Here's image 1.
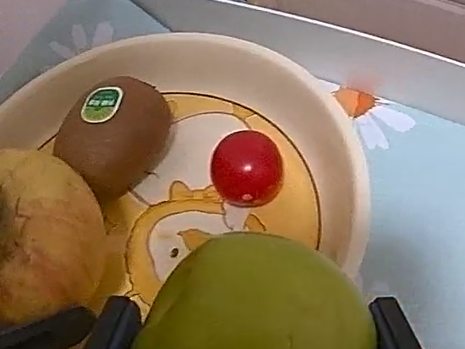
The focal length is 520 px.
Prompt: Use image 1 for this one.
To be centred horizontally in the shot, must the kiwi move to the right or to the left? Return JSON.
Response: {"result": "right"}

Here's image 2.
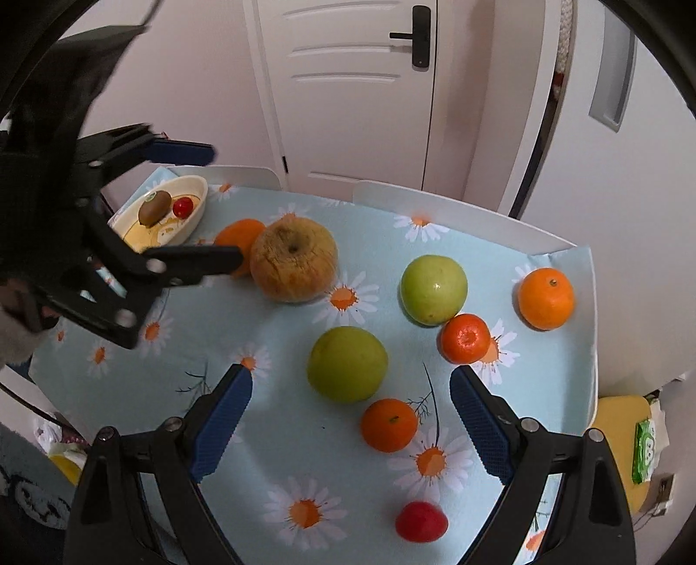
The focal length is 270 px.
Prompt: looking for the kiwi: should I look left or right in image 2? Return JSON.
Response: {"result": "left"}

